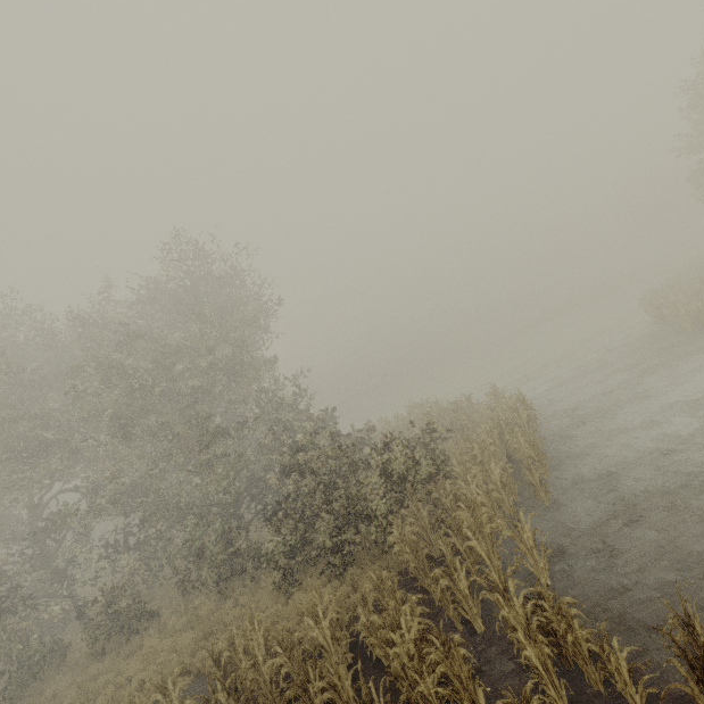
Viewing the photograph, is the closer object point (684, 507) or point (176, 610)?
point (684, 507)

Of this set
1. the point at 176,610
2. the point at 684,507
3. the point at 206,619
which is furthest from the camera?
the point at 176,610

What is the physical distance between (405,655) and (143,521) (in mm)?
13507

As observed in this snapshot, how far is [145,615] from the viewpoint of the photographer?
49.7 ft

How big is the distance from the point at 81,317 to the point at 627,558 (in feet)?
73.2

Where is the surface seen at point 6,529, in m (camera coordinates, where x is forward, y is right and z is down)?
(19.46, -18.33, 9.41)

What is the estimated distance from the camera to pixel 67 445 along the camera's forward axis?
49.6 feet

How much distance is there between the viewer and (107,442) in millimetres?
13971

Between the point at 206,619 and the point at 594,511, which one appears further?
the point at 206,619

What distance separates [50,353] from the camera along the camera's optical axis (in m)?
18.1

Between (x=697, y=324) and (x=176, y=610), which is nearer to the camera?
(x=176, y=610)

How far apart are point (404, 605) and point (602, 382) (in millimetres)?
17060

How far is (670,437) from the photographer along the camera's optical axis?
1129cm

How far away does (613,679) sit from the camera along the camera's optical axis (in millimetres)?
5688

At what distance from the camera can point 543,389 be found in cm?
2268

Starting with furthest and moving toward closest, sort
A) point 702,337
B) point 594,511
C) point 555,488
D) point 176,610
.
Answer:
1. point 702,337
2. point 176,610
3. point 555,488
4. point 594,511

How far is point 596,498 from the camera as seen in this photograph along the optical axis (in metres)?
10.1

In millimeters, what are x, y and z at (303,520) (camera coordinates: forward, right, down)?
(13503, -1805, 6219)

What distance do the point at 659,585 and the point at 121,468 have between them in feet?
52.8

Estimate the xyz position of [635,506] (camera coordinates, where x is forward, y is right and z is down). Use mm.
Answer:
(9106, 7089, 3872)

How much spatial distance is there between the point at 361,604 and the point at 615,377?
1746cm

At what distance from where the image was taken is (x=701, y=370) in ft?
48.4
